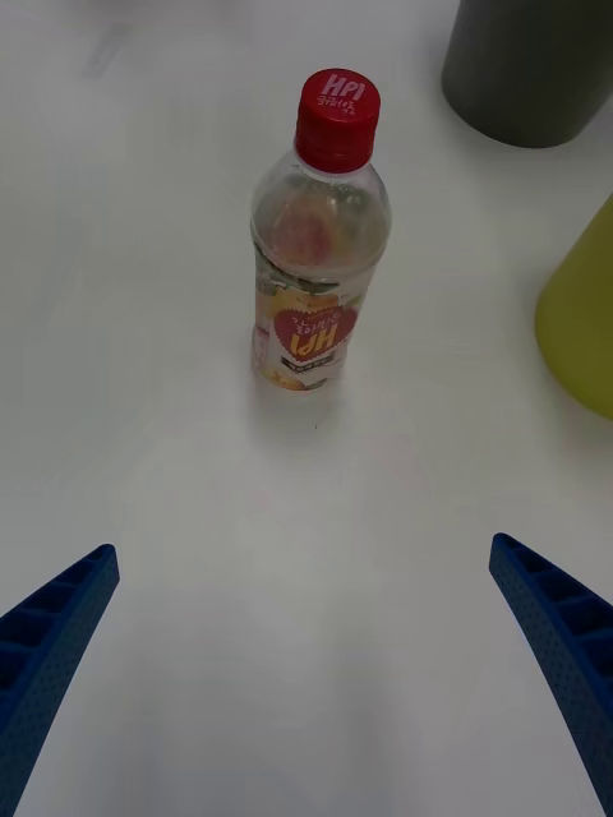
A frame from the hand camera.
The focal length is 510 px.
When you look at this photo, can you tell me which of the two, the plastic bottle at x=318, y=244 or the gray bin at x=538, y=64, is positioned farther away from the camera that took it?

the gray bin

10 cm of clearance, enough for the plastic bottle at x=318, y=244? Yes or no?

yes

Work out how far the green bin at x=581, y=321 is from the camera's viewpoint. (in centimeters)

about 34.6 cm

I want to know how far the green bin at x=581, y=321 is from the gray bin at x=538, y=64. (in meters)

about 0.228 m

